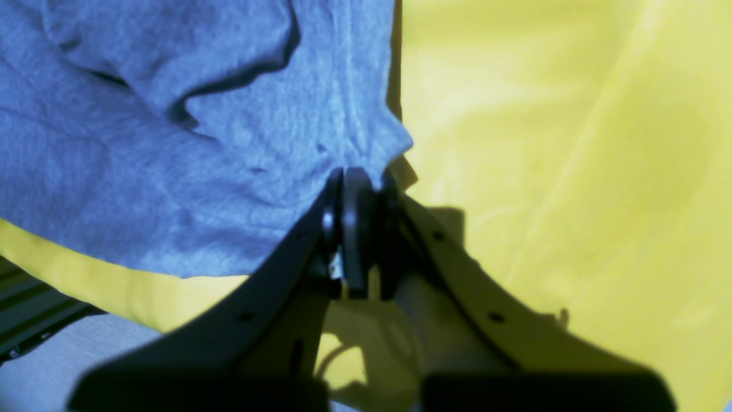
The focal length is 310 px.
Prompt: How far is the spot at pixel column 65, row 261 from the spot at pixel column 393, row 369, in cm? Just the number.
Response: 19.8

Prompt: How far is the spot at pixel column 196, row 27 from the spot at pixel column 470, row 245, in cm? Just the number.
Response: 17.4

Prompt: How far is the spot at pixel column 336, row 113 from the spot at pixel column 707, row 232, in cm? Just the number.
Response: 23.0

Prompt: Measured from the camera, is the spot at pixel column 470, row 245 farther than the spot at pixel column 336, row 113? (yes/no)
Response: Yes

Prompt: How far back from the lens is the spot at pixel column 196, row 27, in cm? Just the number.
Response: 14.0

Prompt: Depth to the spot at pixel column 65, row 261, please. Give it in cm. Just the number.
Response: 17.4

